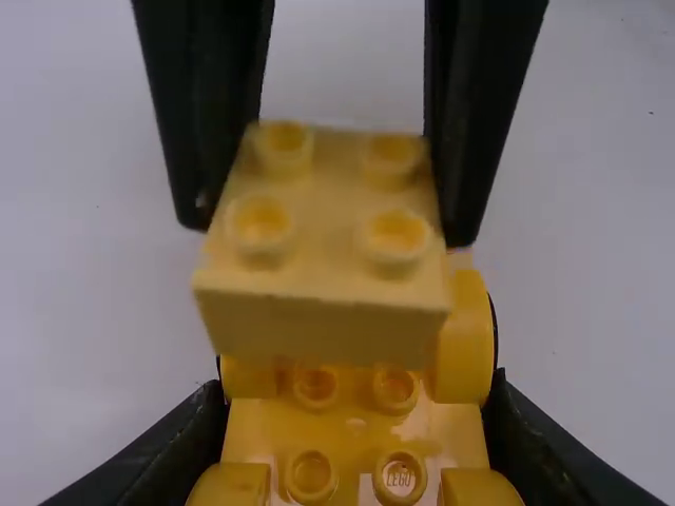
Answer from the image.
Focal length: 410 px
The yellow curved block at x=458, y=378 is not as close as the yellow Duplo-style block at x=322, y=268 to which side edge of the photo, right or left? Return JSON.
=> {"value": "left"}
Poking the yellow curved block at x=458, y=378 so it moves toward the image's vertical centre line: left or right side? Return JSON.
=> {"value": "right"}
